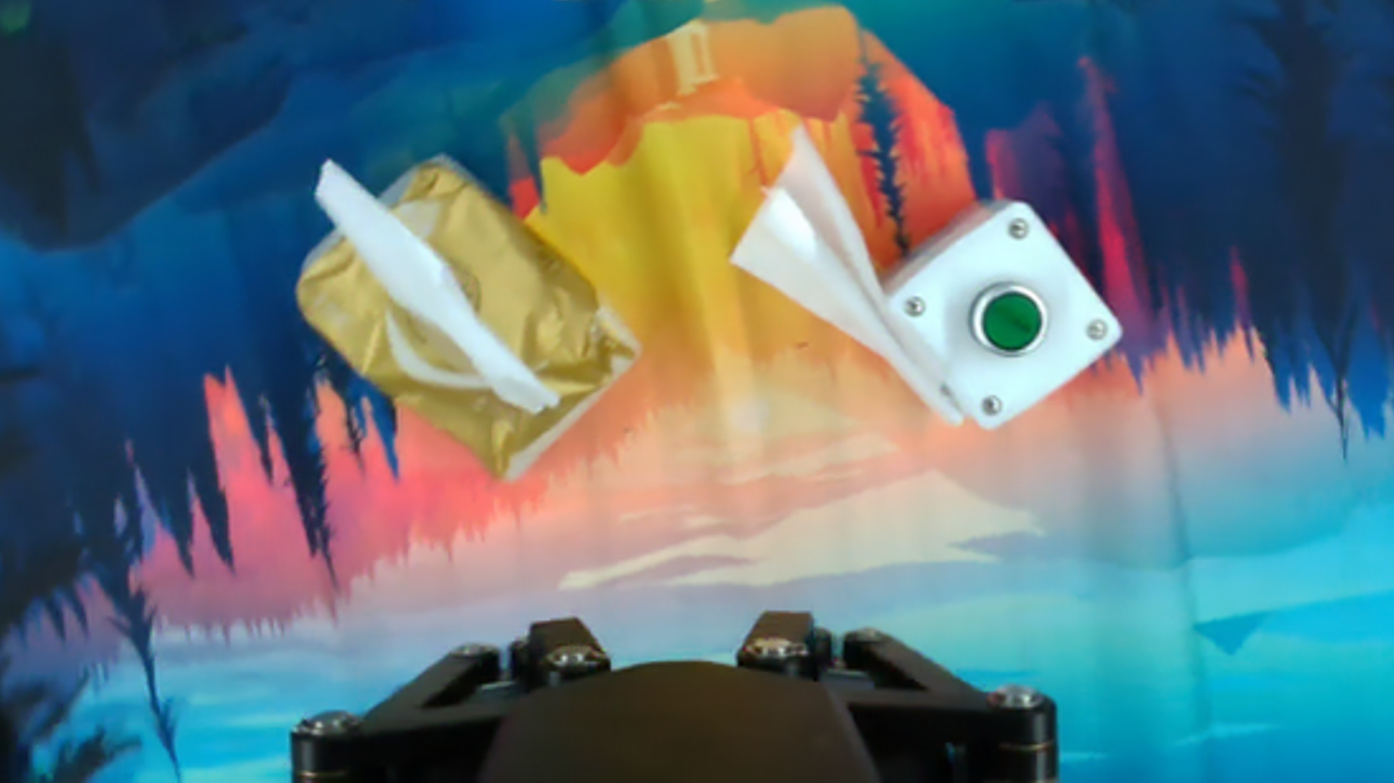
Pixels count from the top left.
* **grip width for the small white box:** 7.3 centimetres
